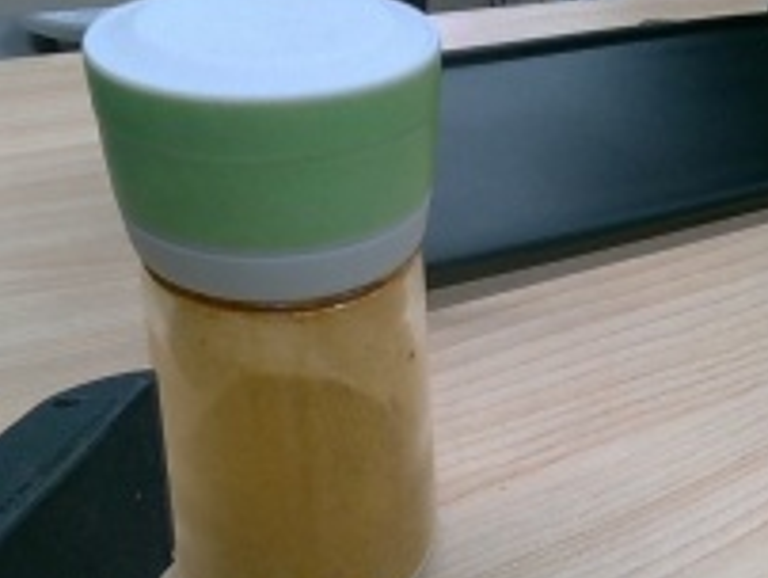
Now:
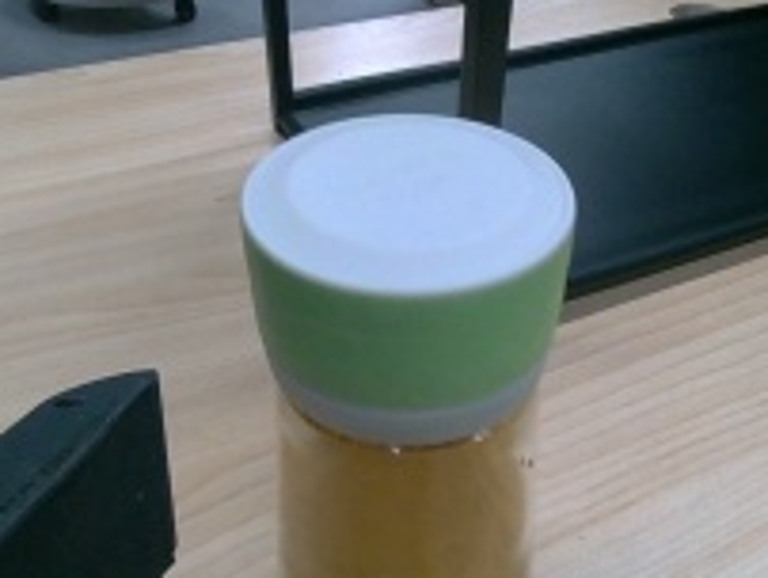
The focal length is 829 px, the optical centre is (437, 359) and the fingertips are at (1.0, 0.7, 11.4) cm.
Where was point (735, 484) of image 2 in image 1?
[669, 444]
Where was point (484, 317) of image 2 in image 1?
[329, 136]
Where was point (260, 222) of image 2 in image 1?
[100, 49]
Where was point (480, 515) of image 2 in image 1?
[361, 401]
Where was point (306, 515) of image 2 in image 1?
[175, 408]
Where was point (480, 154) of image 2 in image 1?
[347, 5]
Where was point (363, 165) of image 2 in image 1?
[223, 8]
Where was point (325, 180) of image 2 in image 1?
[178, 18]
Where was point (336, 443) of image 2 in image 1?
[191, 305]
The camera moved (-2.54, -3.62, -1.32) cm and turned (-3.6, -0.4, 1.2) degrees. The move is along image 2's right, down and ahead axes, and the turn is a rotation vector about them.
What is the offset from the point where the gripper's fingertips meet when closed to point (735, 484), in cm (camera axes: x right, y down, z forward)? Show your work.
In image 1: (669, 444)
Lens distortion: small
Without the rotation = (669, 444) rotated by (3.6, 0.4, -1.2) degrees = (675, 387)
Shift in y = 387 - 484 = -97 px
Pixels from centre = 387 - 359 = 28 px
Depth = (focal length × move down - pixels from centre × move ahead) / shift = (829 × (-3.62) - 28 × (-1.32)) / (-97) = (-3000.98 - (-36.96)) / (-97) = -2964.02 / (-97) = 30.6 cm
Right of the camera = (x - centre x) × depth / focal length = (735 - 437) × 30.6 / 829 = 11.0 cm
Down from the camera = (y - centre y) × depth / focal length = (484 - 359) × 30.6 / 829 = 4.6 cm
From the fingertips = (right, down, depth) - fingertips = (11.0, 4.6, 30.6) - (1.0, 0.7, 11.4) = (10.0, 3.9, 19.2) cm
Between the fingers? no
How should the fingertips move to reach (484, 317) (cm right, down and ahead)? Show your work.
In image 1: (329, 136)
Lens distortion: small
Without the rotation = (329, 136) rotated by (3.6, 0.4, -1.2) degrees = (328, 82)
Shift in y = 82 - 317 = -235 px
Pixels from centre = 82 - 359 = -277 px
Depth = (focal length × move down - pixels from centre × move ahead) / shift = (829 × (-3.62) - (-277) × (-1.32)) / (-235) = (-3000.98 - 365.64) / (-235) = -3366.62 / (-235) = 14.3 cm
Right of the camera = (x - centre x) × depth / focal length = (484 - 437) × 14.3 / 829 = 0.8 cm
Down from the camera = (y - centre y) × depth / focal length = (317 - 359) × 14.3 / 829 = -0.7 cm
From the fingertips = (right, down, depth) - fingertips = (0.8, -0.7, 14.3) - (1.0, 0.7, 11.4) = (-0.2, -1.4, 2.9) cm
Between the fingers? no
